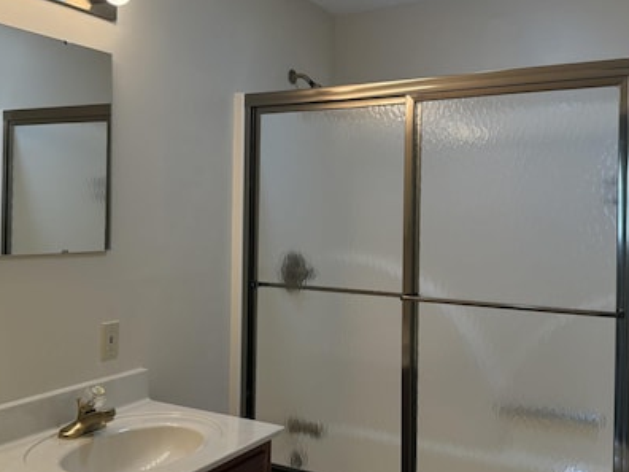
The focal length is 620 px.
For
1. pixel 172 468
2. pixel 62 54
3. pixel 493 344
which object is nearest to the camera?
pixel 172 468

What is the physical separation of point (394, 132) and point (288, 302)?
82cm

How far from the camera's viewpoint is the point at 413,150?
229cm

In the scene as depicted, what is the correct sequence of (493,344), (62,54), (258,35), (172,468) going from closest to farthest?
1. (172,468)
2. (62,54)
3. (493,344)
4. (258,35)

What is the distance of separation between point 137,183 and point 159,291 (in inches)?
15.4

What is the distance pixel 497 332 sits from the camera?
2.19 meters

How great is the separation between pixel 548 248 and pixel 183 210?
4.21 ft

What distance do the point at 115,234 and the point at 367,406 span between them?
1.17 metres

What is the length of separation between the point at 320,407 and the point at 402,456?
1.27 ft

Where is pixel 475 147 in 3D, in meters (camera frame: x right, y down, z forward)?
(0.57, -0.32, 2.20)

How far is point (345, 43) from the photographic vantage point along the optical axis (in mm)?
3264

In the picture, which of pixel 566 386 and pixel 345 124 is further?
pixel 345 124

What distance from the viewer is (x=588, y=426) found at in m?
2.06

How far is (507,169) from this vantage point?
7.08ft

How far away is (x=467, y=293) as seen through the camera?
2.22 metres

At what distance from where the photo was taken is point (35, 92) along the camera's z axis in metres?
1.73

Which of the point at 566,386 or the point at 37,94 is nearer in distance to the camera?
the point at 37,94

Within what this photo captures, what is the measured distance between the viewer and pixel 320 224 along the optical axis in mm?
2525

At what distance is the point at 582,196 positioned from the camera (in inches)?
80.1

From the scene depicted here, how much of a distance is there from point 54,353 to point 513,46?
7.56ft

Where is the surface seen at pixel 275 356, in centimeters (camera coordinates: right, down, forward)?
(-16, 50, 260)

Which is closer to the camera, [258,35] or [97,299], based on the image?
[97,299]

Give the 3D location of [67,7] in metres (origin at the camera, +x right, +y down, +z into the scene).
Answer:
(-0.73, -0.68, 1.80)
